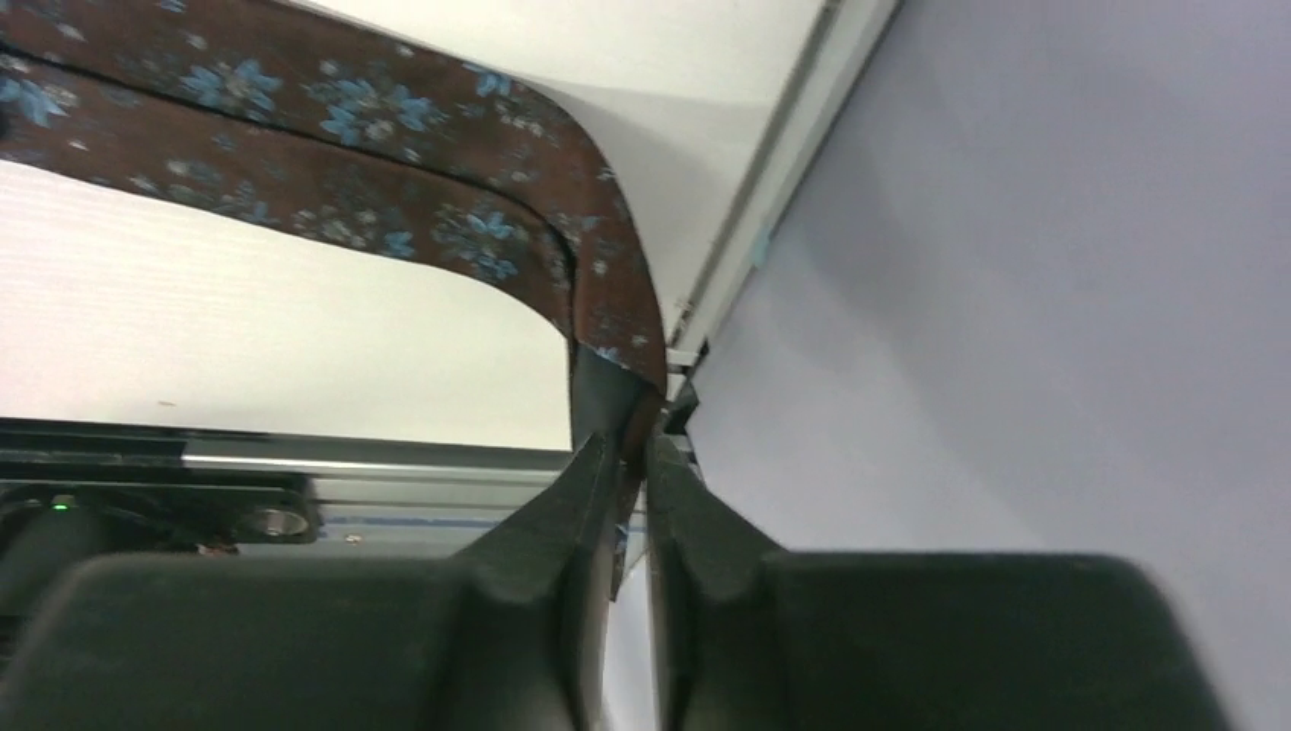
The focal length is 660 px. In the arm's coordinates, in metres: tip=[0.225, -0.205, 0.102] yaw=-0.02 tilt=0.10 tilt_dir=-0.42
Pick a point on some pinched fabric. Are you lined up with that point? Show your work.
Pinched fabric: at (244, 110)
Spot straight below the gripper: (605, 224)
Gap right in the image ≈ -0.091 m
Gap up in the image ≈ 0.036 m
Image right, in the arm's axes = (cos(yaw), sin(yaw)) = (cos(-0.02), sin(-0.02)) = (1.000, -0.020)
Image up, in the arm's axes = (-sin(yaw), cos(yaw)) = (0.020, 1.000)
Move = gap right * image right + gap up * image up = -0.091 * (1.000, -0.020) + 0.036 * (0.020, 1.000) = (-0.090, 0.038) m
Goal = tip + move = (0.225, -0.205) + (-0.090, 0.038) = (0.135, -0.167) m
Length of the move = sqrt((-0.090)^2 + 0.038^2) = 0.098 m
Lined up (within 0.02 m)? 0.098 >= 0.02, so no
